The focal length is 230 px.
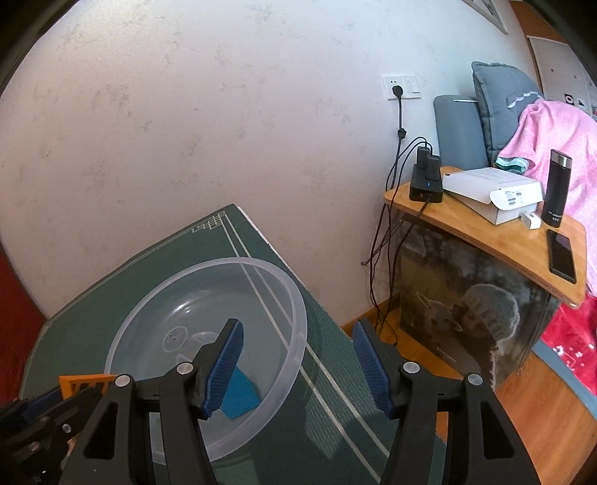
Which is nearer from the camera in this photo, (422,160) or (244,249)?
(244,249)

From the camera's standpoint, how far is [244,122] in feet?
1.472

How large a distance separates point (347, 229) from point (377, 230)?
11.0 cm

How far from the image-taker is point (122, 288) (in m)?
0.350

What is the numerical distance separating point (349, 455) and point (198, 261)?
33.2 cm

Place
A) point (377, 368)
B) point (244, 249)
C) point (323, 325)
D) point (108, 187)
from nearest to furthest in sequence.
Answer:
point (377, 368)
point (323, 325)
point (244, 249)
point (108, 187)

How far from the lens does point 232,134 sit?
452mm

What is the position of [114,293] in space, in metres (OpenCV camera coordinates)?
(-0.373, 0.062, 0.346)

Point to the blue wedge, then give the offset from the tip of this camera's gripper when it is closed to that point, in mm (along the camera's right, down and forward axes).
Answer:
[241,397], offset (-44, 62, 13)

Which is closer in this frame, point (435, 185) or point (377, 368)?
point (377, 368)

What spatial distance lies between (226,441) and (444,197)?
64.1cm

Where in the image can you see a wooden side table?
(496, 231)

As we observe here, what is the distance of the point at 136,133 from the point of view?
0.358 metres

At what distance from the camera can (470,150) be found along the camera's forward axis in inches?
23.23

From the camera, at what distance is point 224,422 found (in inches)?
5.37

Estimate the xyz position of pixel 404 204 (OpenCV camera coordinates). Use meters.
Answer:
(0.259, -0.144, 0.519)

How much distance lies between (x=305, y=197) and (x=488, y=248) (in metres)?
0.457

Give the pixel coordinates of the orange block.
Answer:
(88, 382)

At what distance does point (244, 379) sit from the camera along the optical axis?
0.149 metres

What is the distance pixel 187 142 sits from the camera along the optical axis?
421mm
